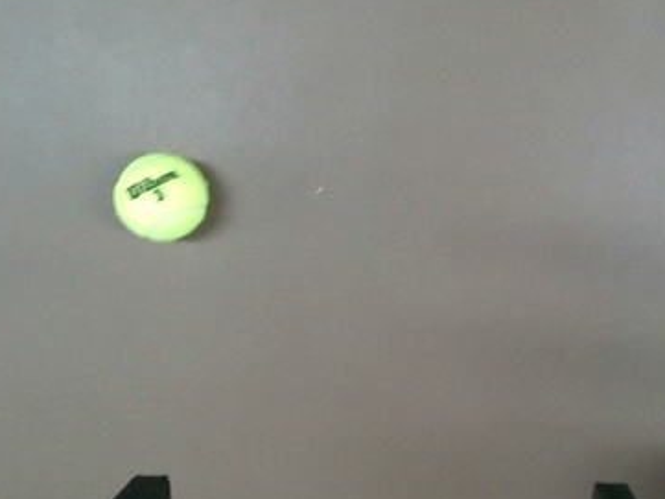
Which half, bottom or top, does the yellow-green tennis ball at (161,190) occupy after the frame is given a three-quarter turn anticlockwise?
top

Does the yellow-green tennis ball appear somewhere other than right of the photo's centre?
yes

